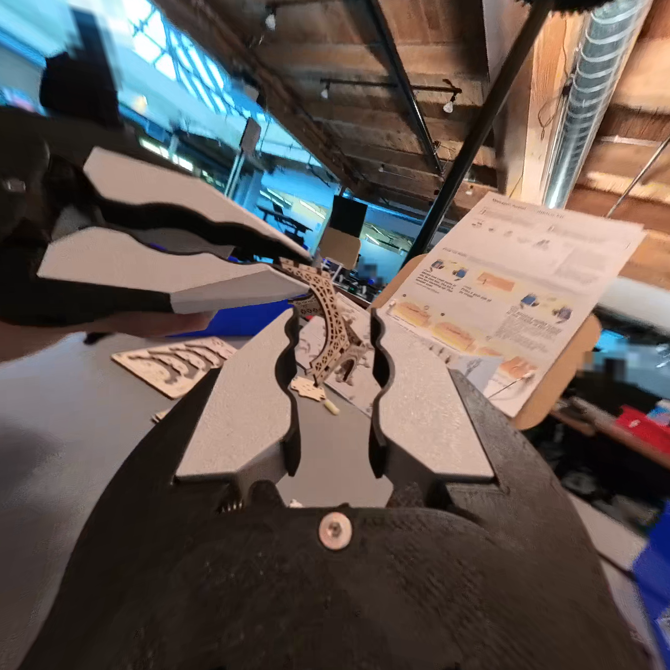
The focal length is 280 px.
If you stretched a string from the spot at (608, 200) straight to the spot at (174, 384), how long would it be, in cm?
around 604.7 cm

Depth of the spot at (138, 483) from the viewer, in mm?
around 60 mm

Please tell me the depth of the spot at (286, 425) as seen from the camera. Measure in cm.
around 7.3 cm

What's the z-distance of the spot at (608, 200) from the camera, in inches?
around 163.1 in

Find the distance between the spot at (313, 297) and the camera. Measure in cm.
around 15.4 cm

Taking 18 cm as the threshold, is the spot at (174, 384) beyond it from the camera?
yes

